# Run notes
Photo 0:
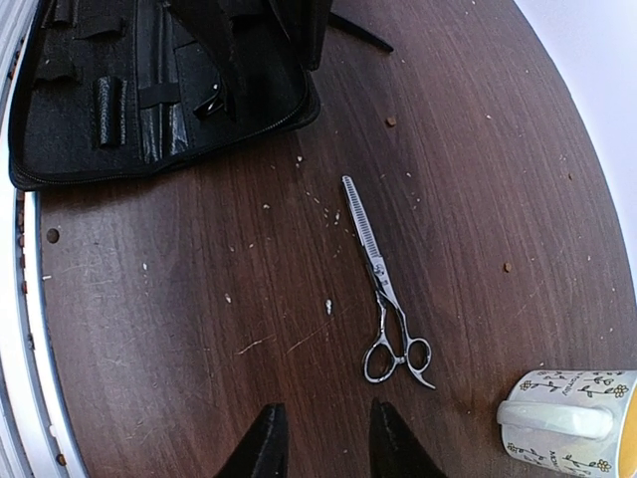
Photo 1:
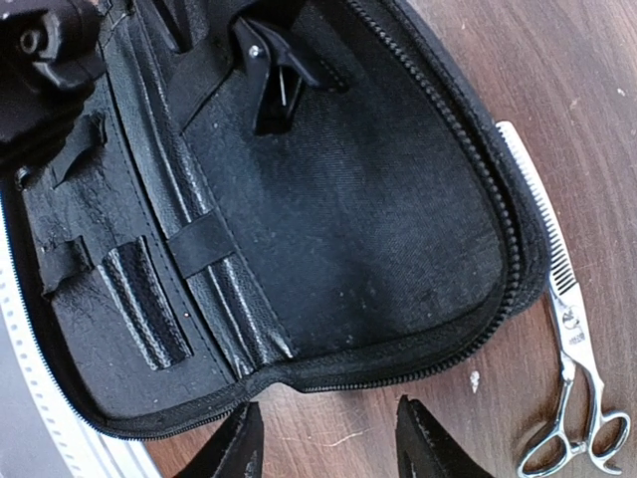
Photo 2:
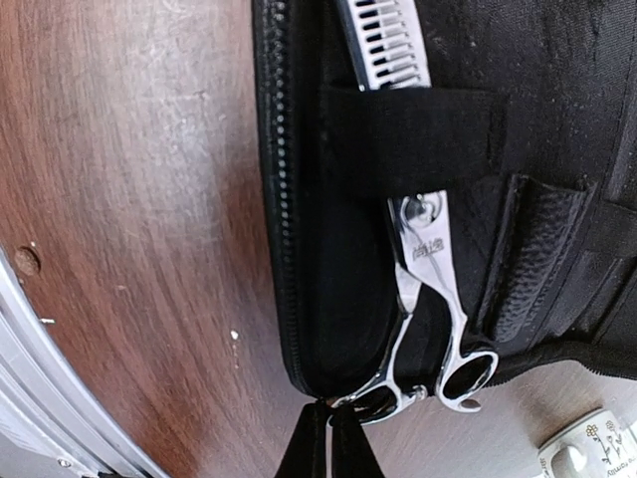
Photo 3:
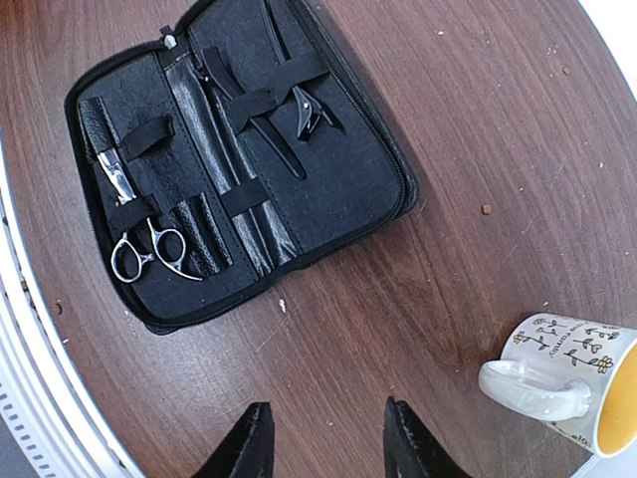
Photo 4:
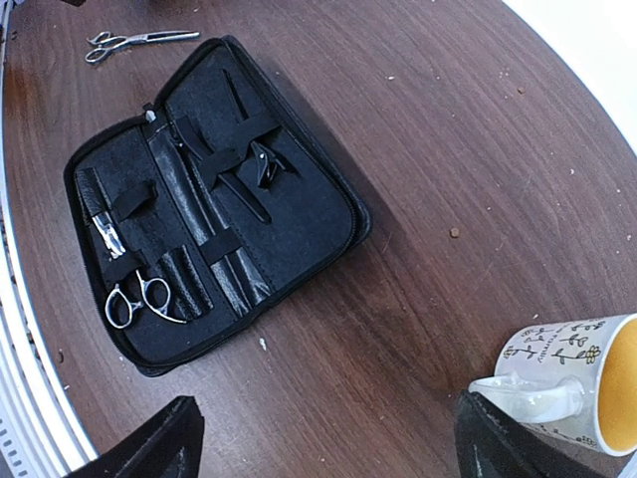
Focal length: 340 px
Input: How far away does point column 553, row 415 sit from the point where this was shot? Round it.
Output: ~14 cm
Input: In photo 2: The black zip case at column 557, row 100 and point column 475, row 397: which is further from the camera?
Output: Point column 475, row 397
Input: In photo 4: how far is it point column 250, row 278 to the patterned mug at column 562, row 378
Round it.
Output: ~22 cm
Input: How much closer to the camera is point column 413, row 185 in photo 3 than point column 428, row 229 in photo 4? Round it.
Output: 7 cm
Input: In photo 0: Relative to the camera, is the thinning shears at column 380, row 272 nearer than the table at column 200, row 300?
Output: No
